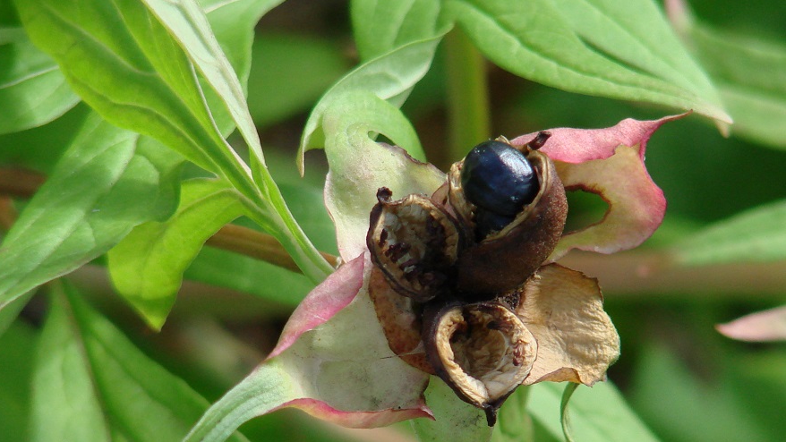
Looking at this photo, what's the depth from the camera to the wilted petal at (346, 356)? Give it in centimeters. 12.6 cm
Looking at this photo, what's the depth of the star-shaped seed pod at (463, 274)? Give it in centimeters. 12.8 cm
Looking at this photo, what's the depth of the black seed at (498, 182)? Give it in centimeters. 12.4 cm
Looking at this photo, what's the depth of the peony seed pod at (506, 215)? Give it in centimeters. 12.6 cm
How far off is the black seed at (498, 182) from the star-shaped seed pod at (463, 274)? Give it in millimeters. 10 mm
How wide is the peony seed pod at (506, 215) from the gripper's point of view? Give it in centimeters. 1.2 cm
